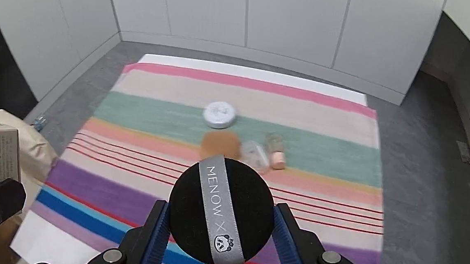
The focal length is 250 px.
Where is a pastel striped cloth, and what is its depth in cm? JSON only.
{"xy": [125, 161], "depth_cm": 40.8}
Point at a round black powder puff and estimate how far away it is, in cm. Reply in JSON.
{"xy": [252, 202], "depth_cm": 11.8}
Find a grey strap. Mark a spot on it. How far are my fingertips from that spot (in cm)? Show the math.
Where the fingertips would meet: pixel (220, 213), depth ≈ 12.9 cm
Grey strap: pixel (218, 207), depth ≈ 11.5 cm
Ahead = object depth − fingertip depth = 11.5 − 12.9 = -1.4 cm
Right of the fingertips ≈ -0.1 cm
Down from the fingertips ≈ -0.7 cm
Distance = √(ahead² + right² + down²) = √((-1.4)² + (-0.1)² + (-0.7)²) = 1.6 cm
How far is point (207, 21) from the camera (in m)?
1.26
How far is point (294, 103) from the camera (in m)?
0.48
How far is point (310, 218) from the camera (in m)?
0.34
